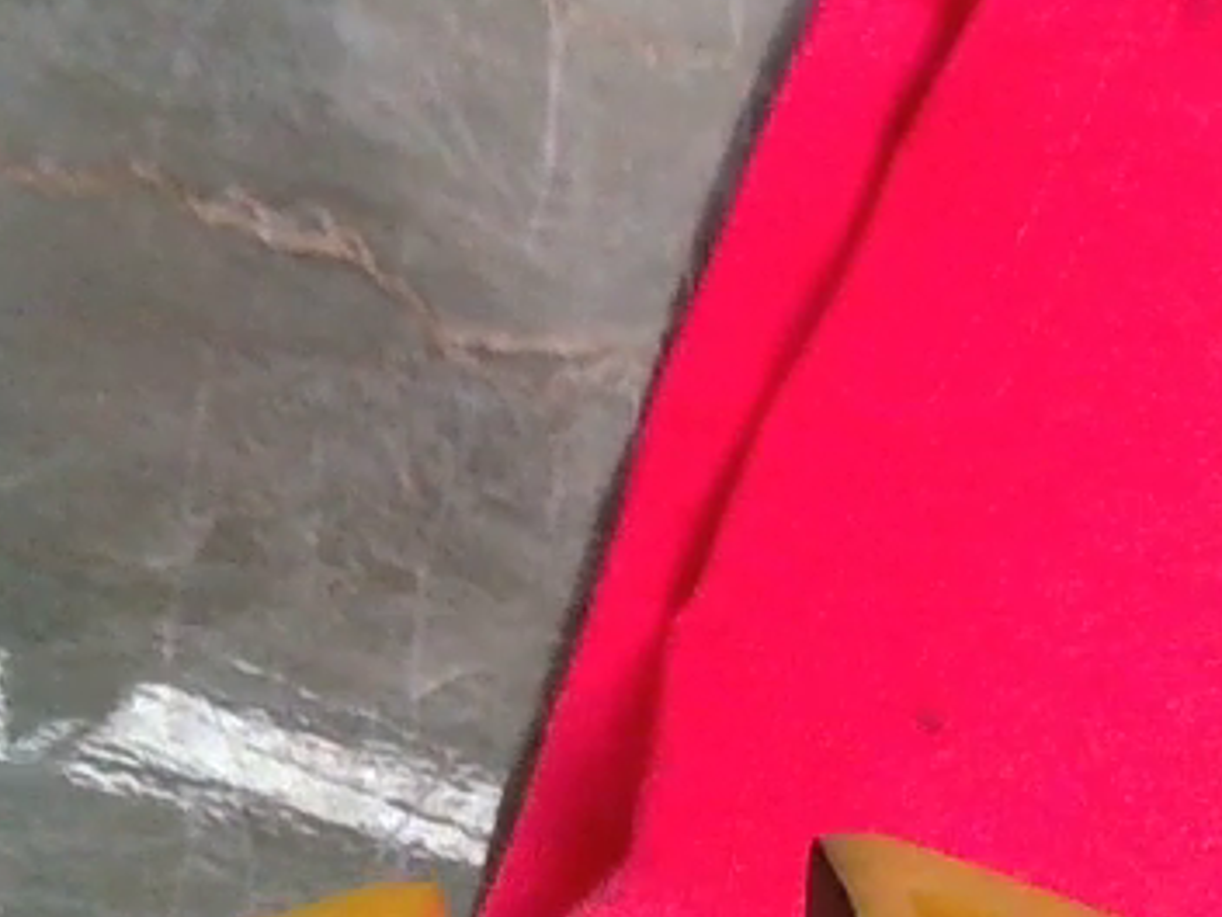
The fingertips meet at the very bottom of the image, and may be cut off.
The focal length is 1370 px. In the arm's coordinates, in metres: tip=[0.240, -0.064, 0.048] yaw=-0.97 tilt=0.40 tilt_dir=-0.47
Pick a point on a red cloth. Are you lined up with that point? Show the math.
Red cloth: at (1185, 491)
Where the gripper would land: (486, 678)
Error right in the picture ≈ 0.077 m
Error up in the picture ≈ 0.009 m
Picture right, in the arm's axes = (cos(yaw), sin(yaw)) = (cos(-0.97), sin(-0.97)) = (0.565, -0.825)
Picture up, in the arm's axes = (-sin(yaw), cos(yaw)) = (0.825, 0.565)
Move = error right * picture right + error up * picture up = 0.077 * (0.565, -0.825) + 0.009 * (0.825, 0.565) = (0.051, -0.058) m
New position = tip + move = (0.240, -0.064) + (0.051, -0.058) = (0.291, -0.122) m
Length of the move = sqrt(0.051^2 + (-0.058)^2) = 0.077 m
Lined up (within 0.02 m)? 0.077 >= 0.02, so no
